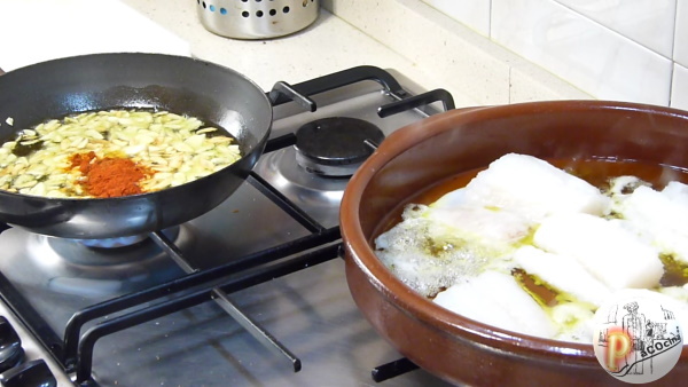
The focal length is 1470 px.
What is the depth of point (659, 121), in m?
1.14
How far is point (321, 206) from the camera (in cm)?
128.6
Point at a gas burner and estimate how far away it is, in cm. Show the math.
Location: (335, 145)
Edges: (296, 152), (383, 135)
Size in pixels = sqrt((383 - 296)^2 + (152 - 135)^2) = 89 px
Physical size: about 8.0 cm
Distance = focal length * physical size / size in pixels = 1470 * 8.0 / 89 = 132.1 cm
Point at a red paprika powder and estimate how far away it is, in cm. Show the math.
Location: (109, 174)
Edges: (71, 166), (150, 175)
Size in pixels = sqrt((150 - 71)^2 + (175 - 166)^2) = 80 px
Physical size: about 6.6 cm
Distance = focal length * physical size / size in pixels = 1470 * 6.6 / 80 = 121.3 cm
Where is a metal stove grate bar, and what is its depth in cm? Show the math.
Location: (193, 301)
Edges: (78, 352), (337, 244)
Size in pixels = sqrt((337 - 78)^2 + (352 - 244)^2) = 281 px
Physical size: about 21.3 cm
Distance = focal length * physical size / size in pixels = 1470 * 21.3 / 281 = 111.4 cm
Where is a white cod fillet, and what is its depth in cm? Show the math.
Location: (529, 190)
Edges: (439, 199), (609, 199)
Size in pixels = 609 - 439 = 170 px
Physical size: about 13.0 cm
Distance = focal length * physical size / size in pixels = 1470 * 13.0 / 170 = 112.4 cm
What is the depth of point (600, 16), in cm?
127.0
